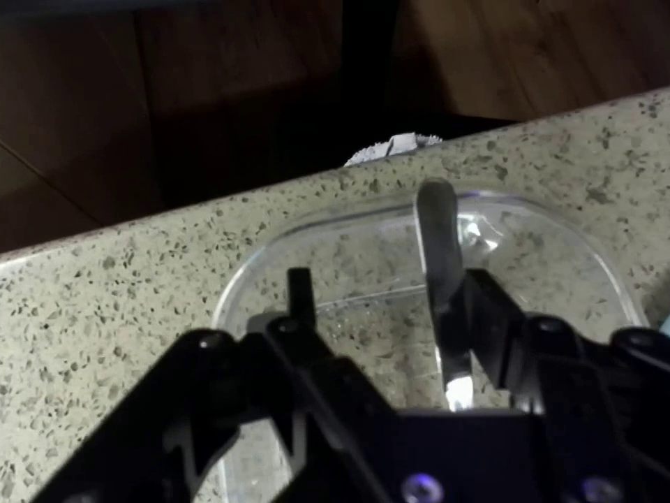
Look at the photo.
Find the real distance, not the image one, between pixel (448, 20) and the spoon @ (437, 237). Use centimeters.
Answer: 121.1 centimetres.
How distant is pixel (474, 195) from the container @ (615, 283)? Use centimeters.
Answer: 6.6 centimetres.
What's the camera's distance to the container @ (615, 283)? Use centimeters.
Answer: 21.8 centimetres.
The spoon @ (437, 237) — depth? Use centimeters.
Answer: 16.5 centimetres.
Depth order question: does pixel (61, 188) come after pixel (395, 309) going away from the camera? Reply YES or NO.
Answer: YES.
